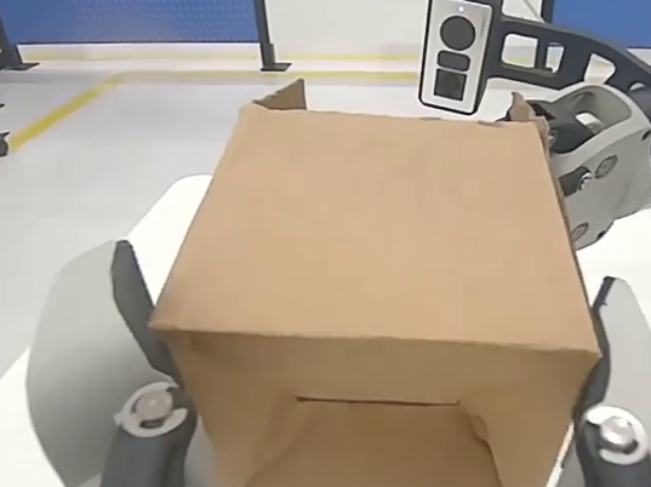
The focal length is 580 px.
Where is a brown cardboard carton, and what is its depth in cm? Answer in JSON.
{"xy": [371, 313], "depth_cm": 10.4}
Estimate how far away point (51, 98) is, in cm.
278.3
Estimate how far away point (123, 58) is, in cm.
317.7
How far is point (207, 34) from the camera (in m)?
3.028
